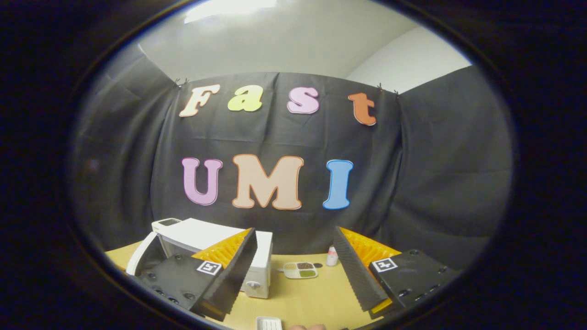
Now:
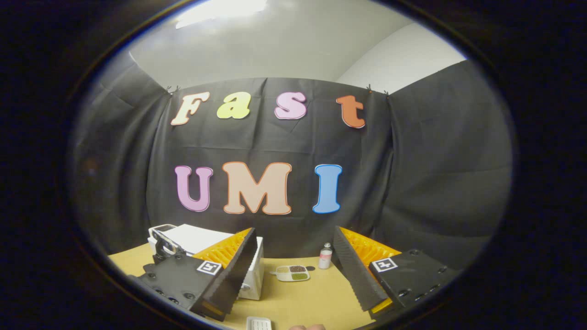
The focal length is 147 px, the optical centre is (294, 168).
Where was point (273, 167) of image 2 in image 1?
[284, 160]
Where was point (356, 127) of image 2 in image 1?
[367, 124]
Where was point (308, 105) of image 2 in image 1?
[321, 101]
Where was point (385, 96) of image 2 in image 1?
[395, 95]
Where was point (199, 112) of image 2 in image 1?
[209, 105]
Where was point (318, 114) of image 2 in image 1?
[331, 110]
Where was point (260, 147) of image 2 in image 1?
[272, 140]
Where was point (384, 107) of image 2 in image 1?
[395, 107]
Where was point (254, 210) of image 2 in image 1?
[263, 204]
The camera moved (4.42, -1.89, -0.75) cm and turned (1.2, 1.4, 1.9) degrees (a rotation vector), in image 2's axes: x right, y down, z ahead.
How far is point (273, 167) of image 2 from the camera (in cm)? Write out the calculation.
In image 1: (284, 160)
Lens distortion: small
With the camera's turn undone = (284, 160) rotated by (-1.2, -1.4, -1.9) degrees = (280, 163)
Parallax in x = 280 - 273 = 7 px, too small to triangulate
Depth ≈ 78.5 cm
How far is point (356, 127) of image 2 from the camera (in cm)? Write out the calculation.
In image 1: (367, 124)
Lens distortion: too large to triangulate
Depth ≈ 87.0 cm
